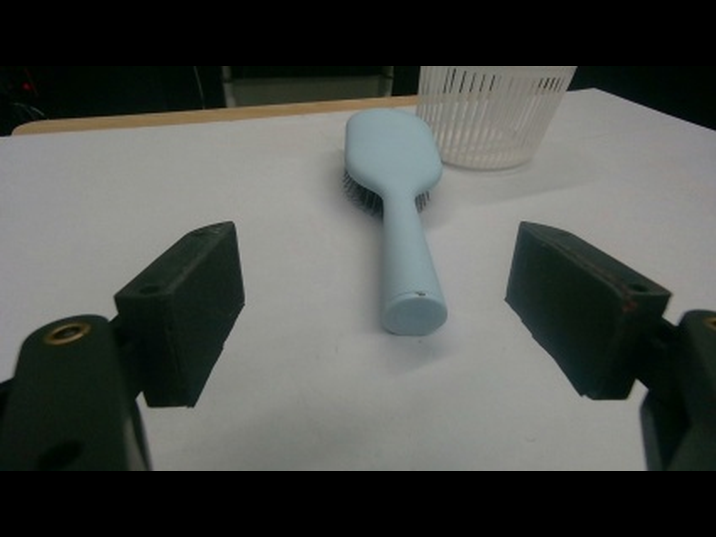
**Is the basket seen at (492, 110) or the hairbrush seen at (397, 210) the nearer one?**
the hairbrush

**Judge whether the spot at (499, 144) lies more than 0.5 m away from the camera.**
no

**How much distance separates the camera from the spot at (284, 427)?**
0.144 m

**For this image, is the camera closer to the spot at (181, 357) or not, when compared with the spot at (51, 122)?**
yes

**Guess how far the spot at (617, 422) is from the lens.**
0.159 m

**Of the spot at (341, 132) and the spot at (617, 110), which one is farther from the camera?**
the spot at (617, 110)

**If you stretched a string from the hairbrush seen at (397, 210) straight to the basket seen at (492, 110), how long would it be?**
0.152 m

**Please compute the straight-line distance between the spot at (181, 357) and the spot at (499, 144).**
0.323 m

